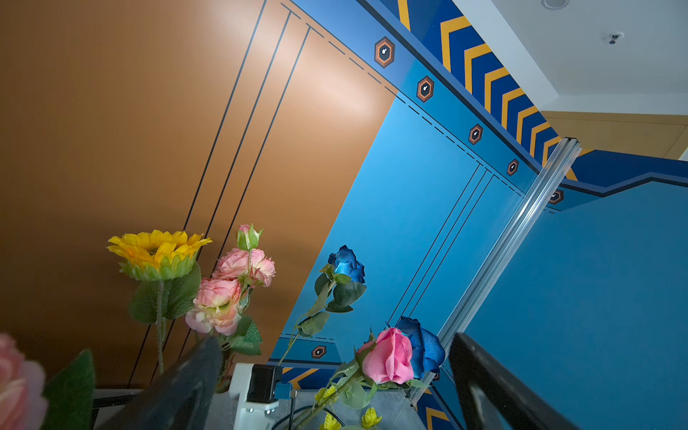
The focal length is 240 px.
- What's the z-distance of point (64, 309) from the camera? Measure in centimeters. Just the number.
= 41.5
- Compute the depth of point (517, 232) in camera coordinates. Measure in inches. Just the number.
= 29.3
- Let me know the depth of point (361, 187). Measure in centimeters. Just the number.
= 53.7
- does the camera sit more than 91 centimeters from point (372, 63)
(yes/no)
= No.
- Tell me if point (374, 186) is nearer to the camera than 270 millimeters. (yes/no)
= No.
